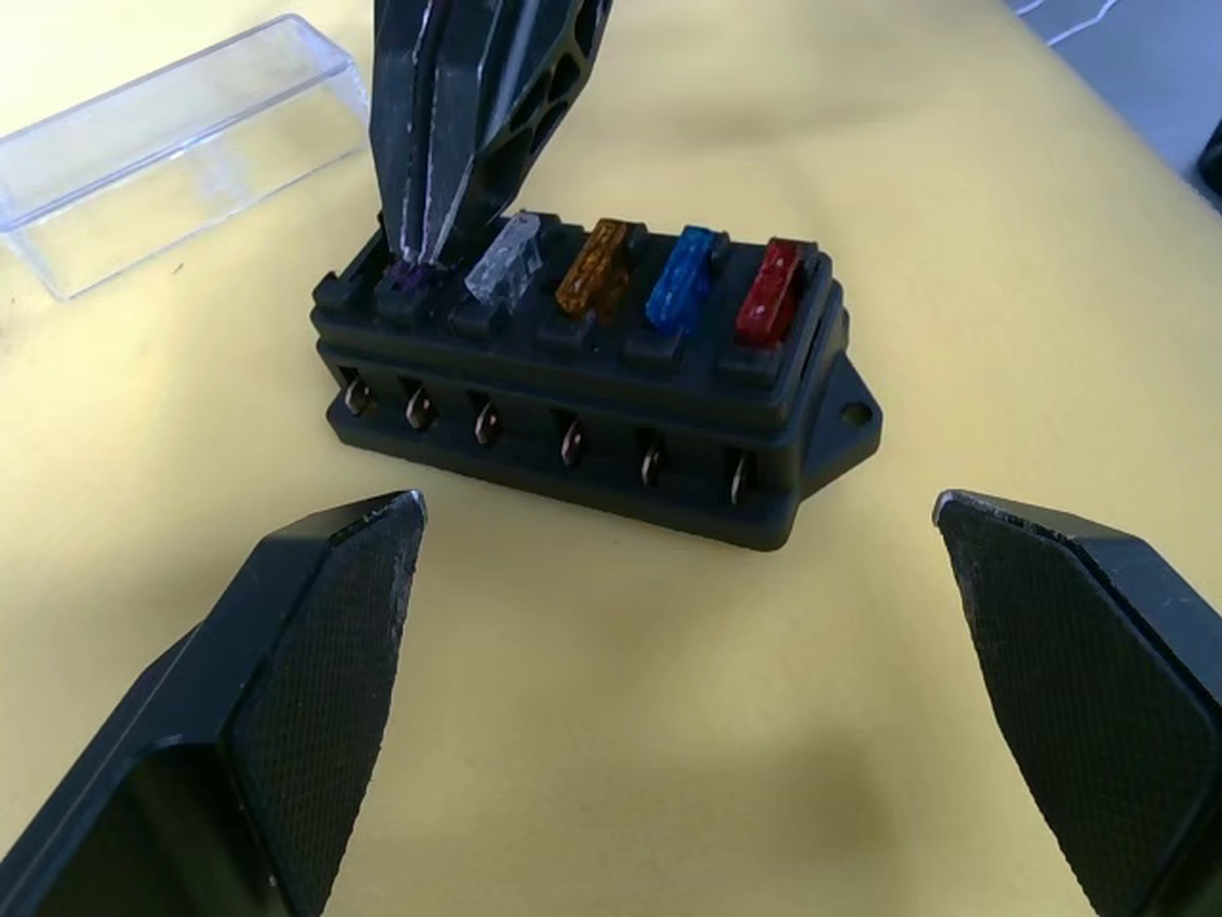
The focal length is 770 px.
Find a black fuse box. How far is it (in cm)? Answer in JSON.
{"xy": [701, 434], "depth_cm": 12.5}
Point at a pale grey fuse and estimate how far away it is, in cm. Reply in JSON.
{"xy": [499, 281], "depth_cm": 13.3}
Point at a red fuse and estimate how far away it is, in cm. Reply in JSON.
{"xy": [760, 325], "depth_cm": 12.1}
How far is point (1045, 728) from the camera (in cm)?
7.7
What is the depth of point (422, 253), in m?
0.135
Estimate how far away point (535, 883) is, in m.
0.108
